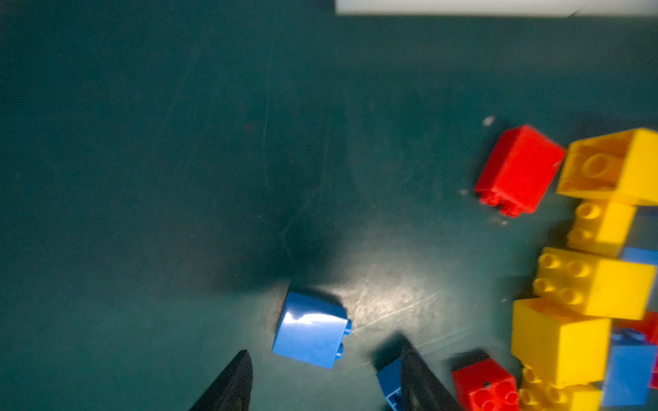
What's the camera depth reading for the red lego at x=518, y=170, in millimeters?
135 mm.
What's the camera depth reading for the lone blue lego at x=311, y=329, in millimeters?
137 mm.
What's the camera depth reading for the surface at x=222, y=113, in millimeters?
131 mm.
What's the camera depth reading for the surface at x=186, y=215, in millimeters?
137 mm.
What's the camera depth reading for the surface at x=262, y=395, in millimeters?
157 mm.
